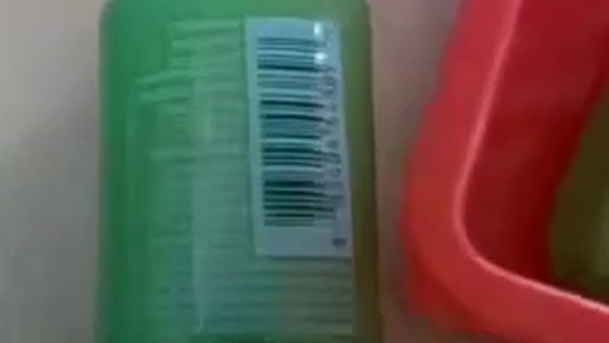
(1) What is the true 3D distance from the red basket at column 545, row 196 to the spot at column 29, row 67? I need it in m.
Solution: 0.08 m.
(2) Camera-to-red basket at column 545, row 196 range? I need it in m.
Solution: 0.12 m.
(3) Estimate the distance from the camera to the spot at column 136, row 158. I need it in m.
Solution: 0.09 m.
